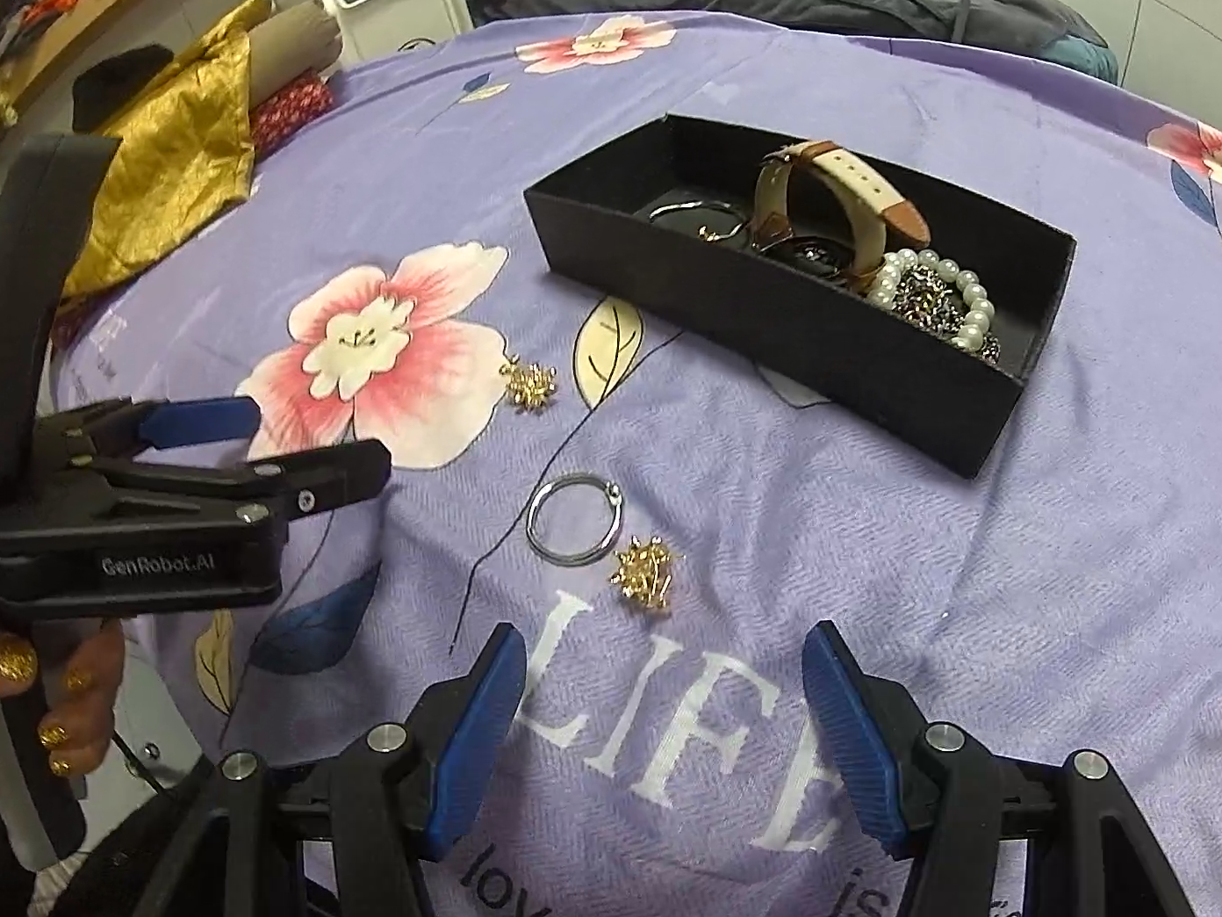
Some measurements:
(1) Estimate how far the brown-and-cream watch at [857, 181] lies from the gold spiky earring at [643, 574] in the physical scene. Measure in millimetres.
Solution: 136 millimeters.
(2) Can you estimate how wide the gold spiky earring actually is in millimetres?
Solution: 16 millimeters.
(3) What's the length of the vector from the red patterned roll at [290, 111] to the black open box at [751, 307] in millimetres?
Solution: 669 millimeters.
